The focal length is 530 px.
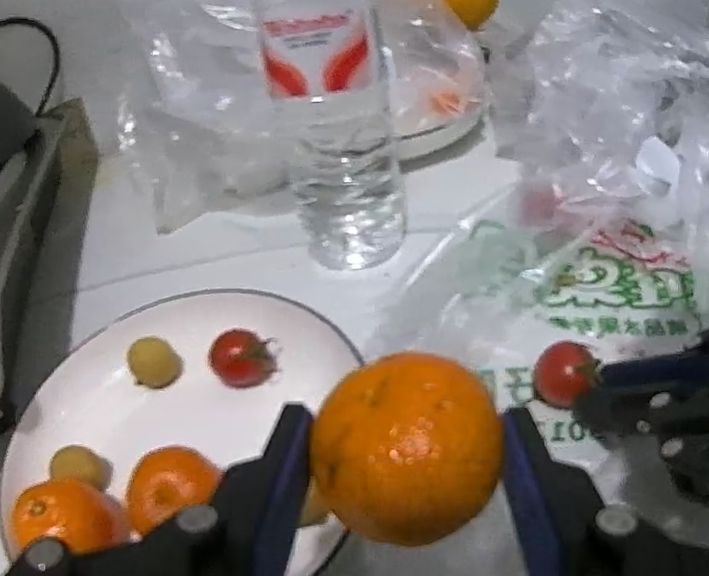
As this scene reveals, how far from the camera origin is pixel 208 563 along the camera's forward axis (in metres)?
0.07

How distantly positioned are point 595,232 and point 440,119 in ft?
0.53

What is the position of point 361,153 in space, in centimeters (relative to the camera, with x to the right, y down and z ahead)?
(0.3, -7.1, 27.2)

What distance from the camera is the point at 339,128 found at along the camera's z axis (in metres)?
0.26

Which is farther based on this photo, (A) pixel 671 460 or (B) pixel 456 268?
(B) pixel 456 268

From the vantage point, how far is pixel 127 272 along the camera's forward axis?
1.169ft

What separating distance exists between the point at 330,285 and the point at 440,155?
0.17 m

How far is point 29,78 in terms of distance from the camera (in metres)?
0.48

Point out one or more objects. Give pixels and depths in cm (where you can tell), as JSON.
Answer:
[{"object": "water bottle", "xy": [333, 78]}, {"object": "white plate", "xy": [200, 303], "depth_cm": 26.4}, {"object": "cherry tomato", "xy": [240, 358], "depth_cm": 23.4}, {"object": "plate among crumpled clear bags", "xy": [446, 128]}]

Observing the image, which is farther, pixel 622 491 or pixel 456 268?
pixel 456 268

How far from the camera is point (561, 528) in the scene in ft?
0.24

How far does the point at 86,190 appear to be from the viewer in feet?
1.60

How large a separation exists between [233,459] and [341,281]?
13.0 centimetres

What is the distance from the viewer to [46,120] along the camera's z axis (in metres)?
0.46

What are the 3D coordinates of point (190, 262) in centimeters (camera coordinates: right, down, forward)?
(-11.3, -1.7, 35.2)

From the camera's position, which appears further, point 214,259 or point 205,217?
point 205,217

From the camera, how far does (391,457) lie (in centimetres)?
9.9

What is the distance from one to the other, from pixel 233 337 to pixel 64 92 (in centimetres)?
45.7
